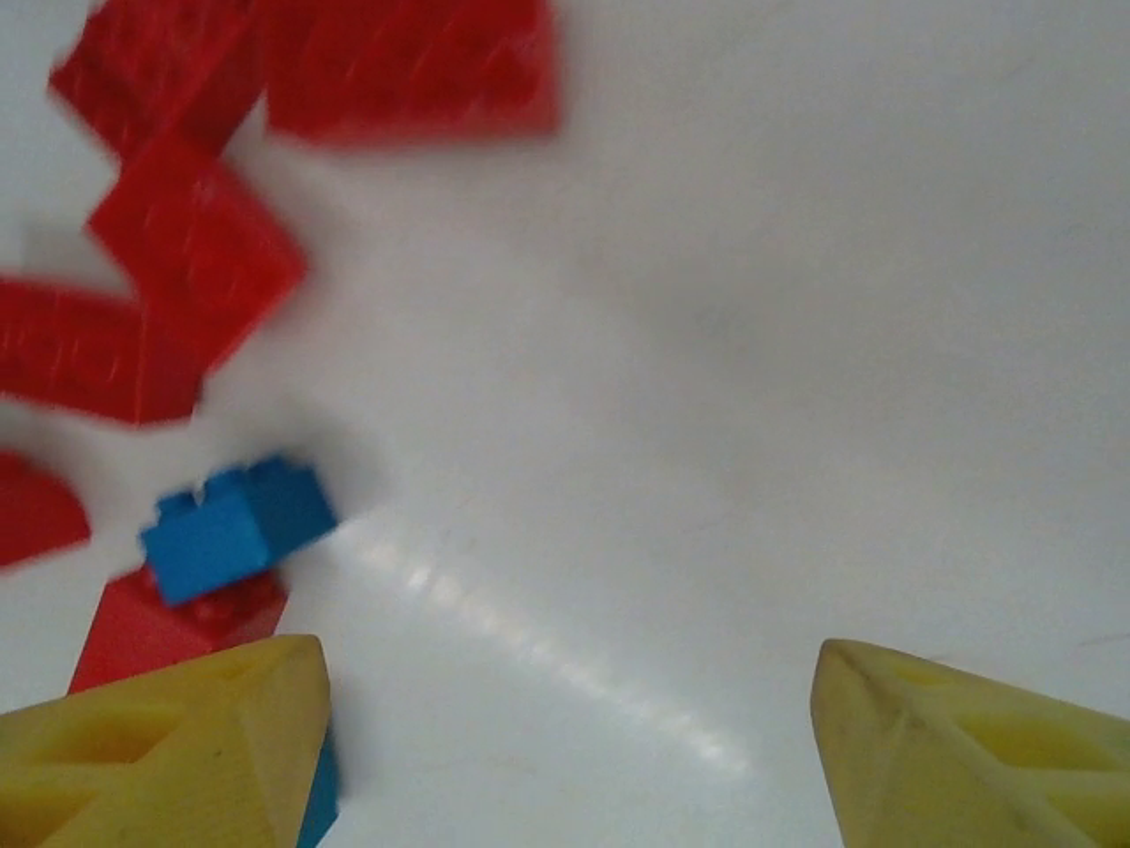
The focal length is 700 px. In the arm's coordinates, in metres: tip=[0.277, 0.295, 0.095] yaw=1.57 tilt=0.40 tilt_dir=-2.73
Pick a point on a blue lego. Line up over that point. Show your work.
Blue lego: at (239, 527)
Going straight down, the gripper lands at: (624, 530)
Error right in the picture ≈ -0.085 m
Error up in the picture ≈ 0.004 m
Picture right, in the arm's axes = (cos(yaw), sin(yaw)) = (cos(1.57), sin(1.57)) = (0.001, 1.000)
Picture up, in the arm's axes = (-sin(yaw), cos(yaw)) = (-1.000, 0.001)
Move = error right × picture right + error up × picture up = -0.085 × (0.001, 1.000) + 0.004 × (-1.000, 0.001) = (-0.004, -0.085) m
Target = tip + move = (0.277, 0.295) + (-0.004, -0.085) = (0.273, 0.210) m
Length of the move = √((-0.004)² + (-0.085)²) = 0.085 m
Lined up to begin with (within 0.02 m)? 0.085 ≥ 0.02, so no
